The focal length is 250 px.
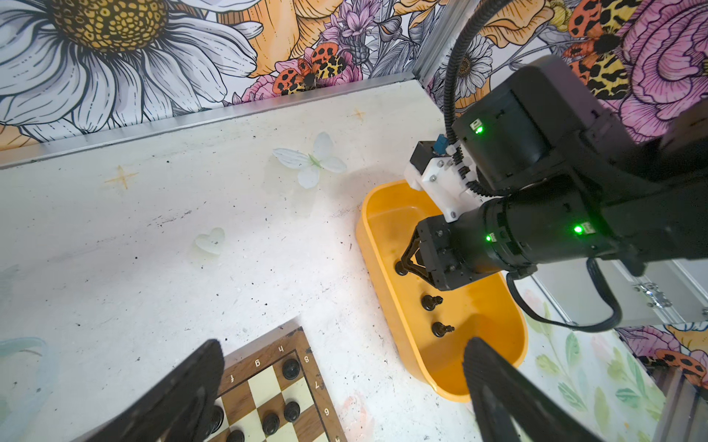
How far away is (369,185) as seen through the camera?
1.374ft

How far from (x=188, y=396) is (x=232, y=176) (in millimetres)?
320

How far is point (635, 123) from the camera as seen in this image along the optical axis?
1.250ft

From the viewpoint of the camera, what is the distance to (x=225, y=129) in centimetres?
38.7

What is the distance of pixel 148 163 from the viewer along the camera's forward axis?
33.3 centimetres

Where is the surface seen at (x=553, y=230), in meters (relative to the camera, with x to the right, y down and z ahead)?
(0.138, 0.011, 0.165)

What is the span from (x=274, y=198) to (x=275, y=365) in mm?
199

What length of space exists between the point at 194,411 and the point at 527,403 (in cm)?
9.8

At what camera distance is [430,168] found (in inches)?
10.09

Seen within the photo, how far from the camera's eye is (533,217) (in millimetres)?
174

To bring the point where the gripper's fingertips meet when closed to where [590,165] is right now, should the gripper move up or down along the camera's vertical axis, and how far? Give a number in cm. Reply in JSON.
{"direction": "up", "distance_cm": 7.5}

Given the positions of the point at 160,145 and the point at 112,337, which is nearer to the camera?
the point at 112,337

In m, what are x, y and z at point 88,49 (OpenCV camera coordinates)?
(-0.286, -0.169, 0.276)

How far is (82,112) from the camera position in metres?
0.32

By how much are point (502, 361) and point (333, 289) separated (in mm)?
264

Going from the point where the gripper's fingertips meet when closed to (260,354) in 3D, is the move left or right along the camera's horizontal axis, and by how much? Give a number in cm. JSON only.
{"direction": "left", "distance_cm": 8.9}

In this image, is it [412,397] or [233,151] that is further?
[233,151]

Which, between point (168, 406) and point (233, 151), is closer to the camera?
point (168, 406)

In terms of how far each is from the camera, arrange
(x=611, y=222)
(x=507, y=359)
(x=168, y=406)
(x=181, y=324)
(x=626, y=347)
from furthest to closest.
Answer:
(x=626, y=347), (x=507, y=359), (x=181, y=324), (x=611, y=222), (x=168, y=406)

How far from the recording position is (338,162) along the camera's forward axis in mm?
421

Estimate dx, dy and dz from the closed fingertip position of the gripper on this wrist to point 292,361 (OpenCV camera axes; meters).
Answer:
(-0.056, 0.098, 0.171)

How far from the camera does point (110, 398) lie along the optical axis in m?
0.23

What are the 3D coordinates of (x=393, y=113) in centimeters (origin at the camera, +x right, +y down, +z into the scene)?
(9.8, -19.1, 51.3)

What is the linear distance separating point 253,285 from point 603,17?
614 mm

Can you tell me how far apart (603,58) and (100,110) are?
2.412 feet

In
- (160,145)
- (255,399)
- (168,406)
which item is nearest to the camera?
(168,406)

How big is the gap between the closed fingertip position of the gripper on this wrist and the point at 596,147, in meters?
0.17
